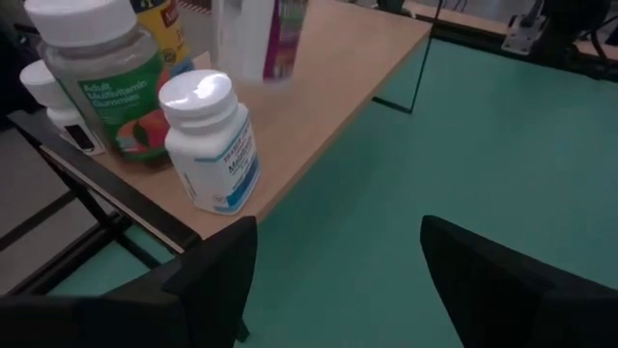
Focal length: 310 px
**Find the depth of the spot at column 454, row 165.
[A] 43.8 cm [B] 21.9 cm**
A

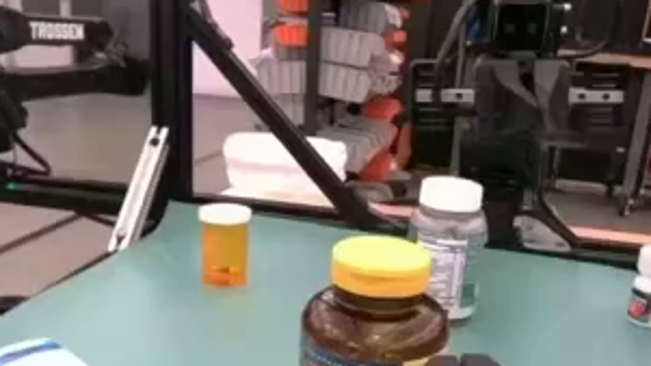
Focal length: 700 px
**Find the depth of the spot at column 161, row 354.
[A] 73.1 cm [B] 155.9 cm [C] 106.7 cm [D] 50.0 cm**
D

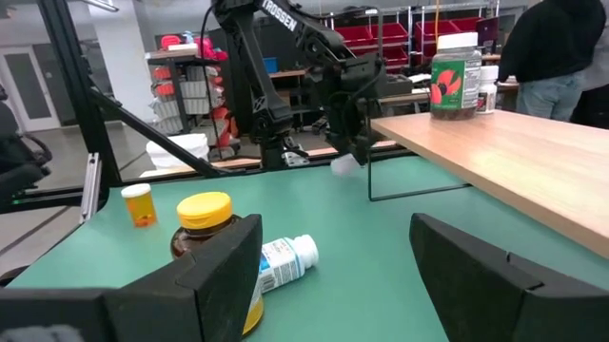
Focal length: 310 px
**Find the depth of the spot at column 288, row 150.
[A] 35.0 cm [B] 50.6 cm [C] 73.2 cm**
C

